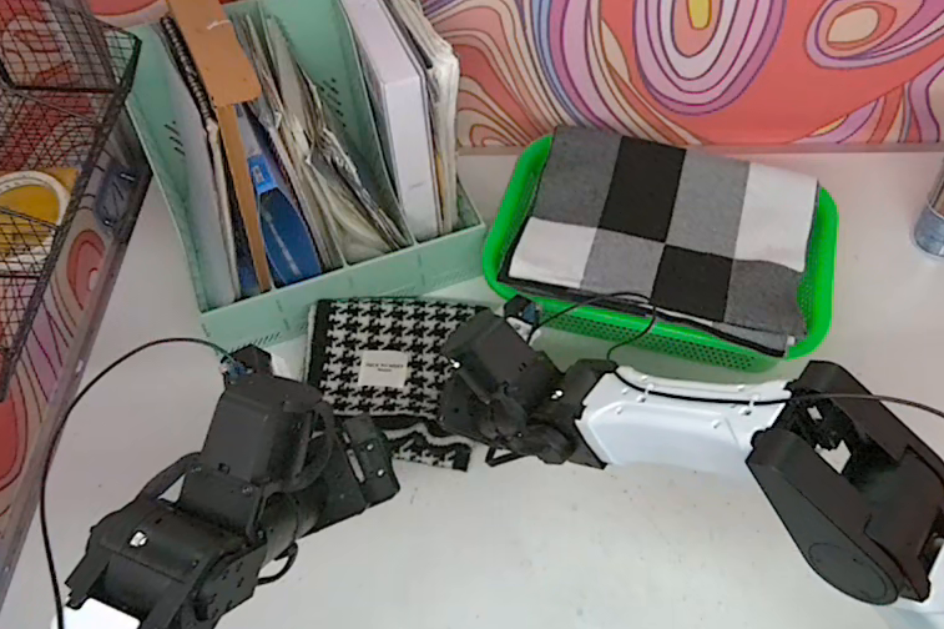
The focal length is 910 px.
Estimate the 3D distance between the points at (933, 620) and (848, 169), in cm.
76.7
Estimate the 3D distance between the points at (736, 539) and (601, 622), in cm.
16.2
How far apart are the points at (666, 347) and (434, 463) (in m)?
0.277
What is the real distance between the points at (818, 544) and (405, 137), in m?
0.607
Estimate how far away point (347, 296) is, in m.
1.010
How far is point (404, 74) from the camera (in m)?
0.942
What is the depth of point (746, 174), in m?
1.022
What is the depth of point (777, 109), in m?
1.226
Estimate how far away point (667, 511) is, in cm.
91.4
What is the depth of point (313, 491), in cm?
65.5
